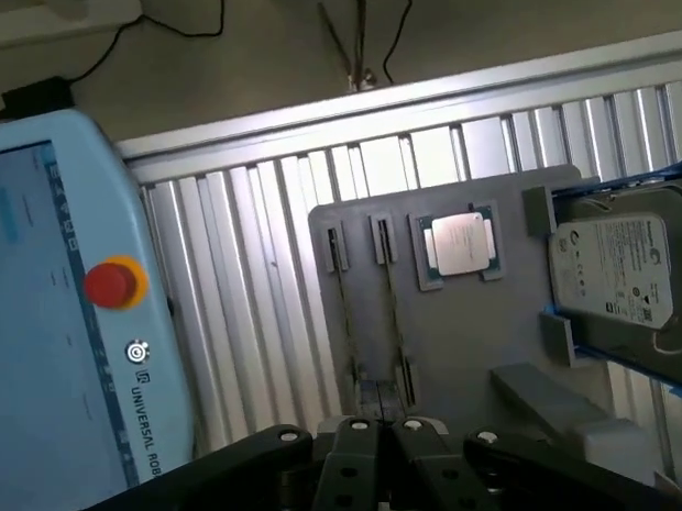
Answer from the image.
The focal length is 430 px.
How far away from the viewer does the point at (393, 89) sit, in centimeters? -> 33.1 cm
If you measured from the camera, would the point at (37, 109) or the point at (491, 202) be closer? -> the point at (491, 202)
Which of these two is further from the camera: the point at (531, 178), the point at (161, 129)? -> the point at (161, 129)
Determine the distance from the point at (657, 71) to the small bright silver screws at pixel (289, 437). Give it in centimeters. -> 38.8 cm
what is distance of the small bright silver screws at pixel (289, 437) to the camera
Give it in centimeters. -> 10.0 cm
How much is the distance from the point at (235, 437) to the point at (161, 129), in centimeters? -> 105.0 cm
Can you tell how far the point at (235, 437) is from the camera, in centimeters? -> 33.8 cm
